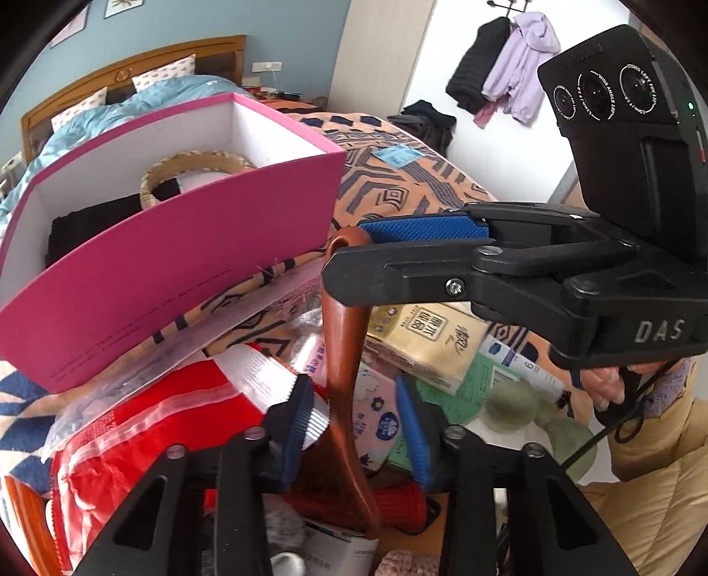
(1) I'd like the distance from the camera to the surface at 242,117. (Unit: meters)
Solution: Approx. 0.252m.
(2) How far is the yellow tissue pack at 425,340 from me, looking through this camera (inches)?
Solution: Approx. 6.5in.
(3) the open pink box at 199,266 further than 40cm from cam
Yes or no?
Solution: No.
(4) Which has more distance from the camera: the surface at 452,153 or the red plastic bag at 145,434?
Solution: The surface at 452,153.
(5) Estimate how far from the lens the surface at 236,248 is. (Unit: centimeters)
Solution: Approx. 17.4cm.
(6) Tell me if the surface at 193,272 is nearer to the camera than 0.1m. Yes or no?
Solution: No.
